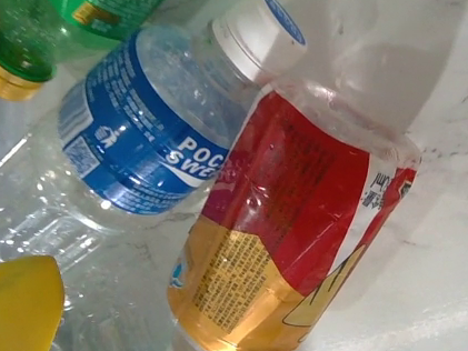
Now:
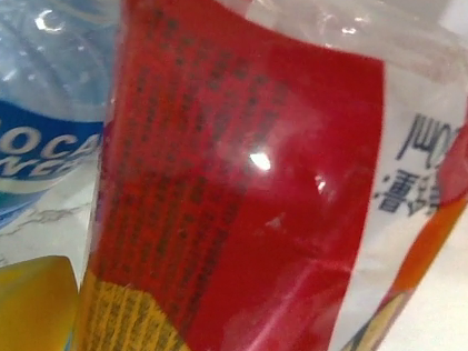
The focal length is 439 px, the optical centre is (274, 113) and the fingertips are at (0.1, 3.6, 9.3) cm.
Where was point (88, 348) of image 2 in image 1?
[215, 264]
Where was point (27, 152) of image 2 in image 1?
[203, 161]
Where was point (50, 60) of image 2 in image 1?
[217, 116]
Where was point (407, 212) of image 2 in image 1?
[371, 207]
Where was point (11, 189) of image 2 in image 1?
[188, 182]
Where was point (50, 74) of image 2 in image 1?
[217, 123]
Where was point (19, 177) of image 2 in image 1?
[194, 175]
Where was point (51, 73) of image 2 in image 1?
[217, 123]
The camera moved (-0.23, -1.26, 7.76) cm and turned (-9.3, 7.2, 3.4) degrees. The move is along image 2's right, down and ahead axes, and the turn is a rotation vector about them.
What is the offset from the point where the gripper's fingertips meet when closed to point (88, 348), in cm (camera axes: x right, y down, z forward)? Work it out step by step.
In image 1: (215, 264)
Lens distortion: small
Without the rotation = (215, 264) rotated by (9.3, -7.2, -3.4) degrees = (168, 195)
Shift in y = 195 − 348 = -153 px
Pixels from centre = 195 − 113 = 82 px
Depth = (focal length × move down − pixels from centre × move ahead) / shift = (439 × (-1.26) − 82 × 7.76) / (-153) = (-553.14 − 636.32) / (-153) = -1189.46 / (-153) = 7.8 cm
Right of the camera = (x − centre x) × depth / focal length = (88 − 274) × 7.8 / 439 = -3.3 cm
Down from the camera = (y − centre y) × depth / focal length = (348 − 113) × 7.8 / 439 = 4.2 cm
From the fingertips = (right, down, depth) − fingertips = (-3.3, 4.2, 7.8) − (0.1, 3.6, 9.3) = (-3.4, 0.6, -1.5) cm
Between the fingers? maybe
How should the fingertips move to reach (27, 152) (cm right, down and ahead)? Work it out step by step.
In image 1: (203, 161)
Lens distortion: small
Without the rotation = (203, 161) rotated by (9.3, -7.2, -3.4) degrees = (146, 96)
Shift in x = 146 − 27 = 119 px
Pixels from centre = 146 − 274 = -128 px
Depth = (focal length × move right − pixels from centre × move ahead) / shift = (439 × (-0.23) − (-128) × 7.76) / 119 = (-100.97 − (-993.28)) / 119 = 892.31 / 119 = 7.5 cm
Right of the camera = (x − centre x) × depth / focal length = (27 − 274) × 7.5 / 439 = -4.2 cm
Down from the camera = (y − centre y) × depth / focal length = (152 − 113) × 7.5 / 439 = 0.7 cm
From the fingertips = (right, down, depth) − fingertips = (-4.2, 0.7, 7.5) − (0.1, 3.6, 9.3) = (-4.3, -2.9, -1.8) cm
Between the fingers? no
